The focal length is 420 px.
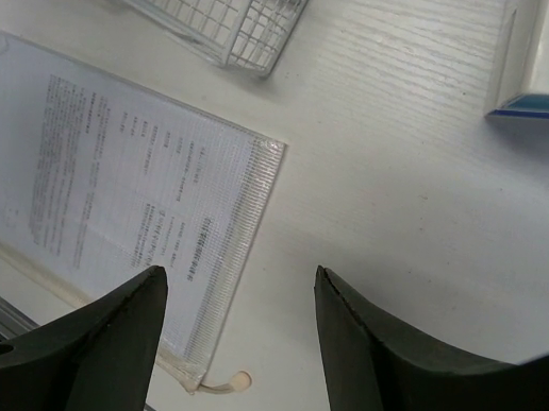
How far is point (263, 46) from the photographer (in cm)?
30.7

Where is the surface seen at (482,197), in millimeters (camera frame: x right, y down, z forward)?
(130, -5, 266)

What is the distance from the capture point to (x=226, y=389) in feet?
1.190

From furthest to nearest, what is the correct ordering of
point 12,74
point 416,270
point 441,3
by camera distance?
1. point 12,74
2. point 416,270
3. point 441,3

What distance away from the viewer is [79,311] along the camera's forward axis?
9.6 centimetres

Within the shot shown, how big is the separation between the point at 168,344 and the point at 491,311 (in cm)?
26.7

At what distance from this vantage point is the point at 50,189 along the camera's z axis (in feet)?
1.347

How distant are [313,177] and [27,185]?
1.013 feet

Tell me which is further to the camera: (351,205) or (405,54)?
(351,205)

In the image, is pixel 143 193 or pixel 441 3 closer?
pixel 441 3

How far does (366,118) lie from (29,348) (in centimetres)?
25.4

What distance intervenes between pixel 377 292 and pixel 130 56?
0.276 meters

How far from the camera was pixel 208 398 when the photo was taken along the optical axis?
1.222ft

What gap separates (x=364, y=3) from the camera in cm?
27.7

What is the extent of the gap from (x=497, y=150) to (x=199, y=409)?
0.328m

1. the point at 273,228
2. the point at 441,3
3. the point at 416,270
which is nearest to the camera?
the point at 441,3

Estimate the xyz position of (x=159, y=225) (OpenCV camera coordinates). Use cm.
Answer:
(-10.2, 1.8, 36.3)

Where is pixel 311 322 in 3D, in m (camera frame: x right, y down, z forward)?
(0.028, 0.091, 0.322)

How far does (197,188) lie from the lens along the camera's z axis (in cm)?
34.3

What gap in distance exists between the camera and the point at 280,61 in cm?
30.3

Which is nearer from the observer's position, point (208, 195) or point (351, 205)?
point (351, 205)

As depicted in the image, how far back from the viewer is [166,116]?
34.5 cm

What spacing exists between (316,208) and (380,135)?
0.068m
